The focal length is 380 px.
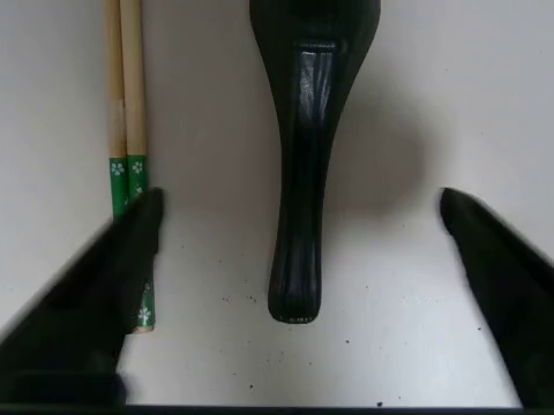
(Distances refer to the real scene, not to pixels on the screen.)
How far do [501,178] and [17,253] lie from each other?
199mm

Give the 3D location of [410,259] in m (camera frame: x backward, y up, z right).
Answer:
(-0.152, -0.021, 0.054)

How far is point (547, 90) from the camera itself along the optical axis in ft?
0.44

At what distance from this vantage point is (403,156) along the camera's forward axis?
142 millimetres

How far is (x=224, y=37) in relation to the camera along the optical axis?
13.7 cm

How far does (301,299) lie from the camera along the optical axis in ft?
0.45

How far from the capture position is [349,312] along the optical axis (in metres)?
0.16

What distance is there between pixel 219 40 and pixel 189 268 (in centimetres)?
9.0

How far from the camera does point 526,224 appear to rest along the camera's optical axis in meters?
0.15

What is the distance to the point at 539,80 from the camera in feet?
0.43

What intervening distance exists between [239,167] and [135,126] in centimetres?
4.3

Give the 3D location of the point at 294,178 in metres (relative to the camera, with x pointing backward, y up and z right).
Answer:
(-0.124, 0.010, 0.006)

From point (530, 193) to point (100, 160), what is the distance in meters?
0.17

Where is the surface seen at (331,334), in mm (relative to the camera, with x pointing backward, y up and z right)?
(-159, -54, 23)

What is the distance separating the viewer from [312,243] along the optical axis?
0.14 metres

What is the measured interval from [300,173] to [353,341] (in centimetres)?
8.1

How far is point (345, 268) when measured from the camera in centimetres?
15.4

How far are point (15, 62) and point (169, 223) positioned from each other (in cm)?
8.2
